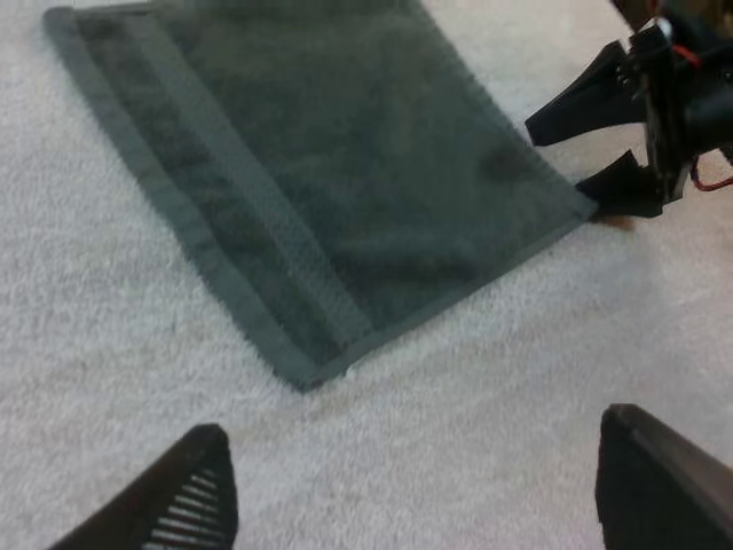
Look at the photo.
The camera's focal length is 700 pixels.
(1) nearer the camera? the spread towel seen at [332, 172] or point [10, 143]
Solution: Point [10, 143] is in front.
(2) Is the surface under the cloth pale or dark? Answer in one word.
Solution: Pale
(3) Estimate how far from the lens point [695, 295] is.
Solution: 48.7 centimeters.
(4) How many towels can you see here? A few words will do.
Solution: Just one towel
(5) How far is point [574, 99] from where the picture was taken?
Solution: Point [574, 99] sits about 46.5 centimeters away.
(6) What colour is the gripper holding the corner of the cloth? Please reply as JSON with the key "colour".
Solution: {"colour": "black"}
